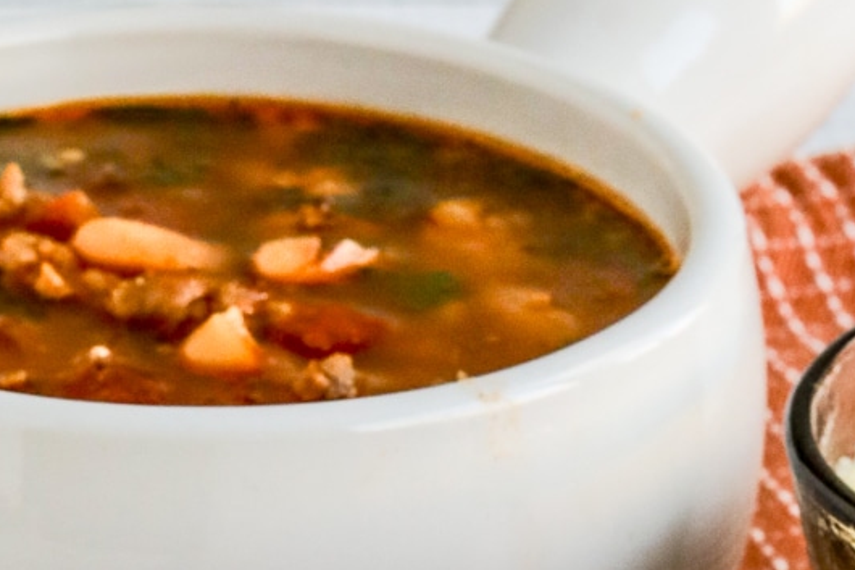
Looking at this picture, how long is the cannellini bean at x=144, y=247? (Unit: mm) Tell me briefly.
Around 19 millimeters, longest side.
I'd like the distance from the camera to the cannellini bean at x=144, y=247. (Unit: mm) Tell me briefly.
Around 581 millimeters.
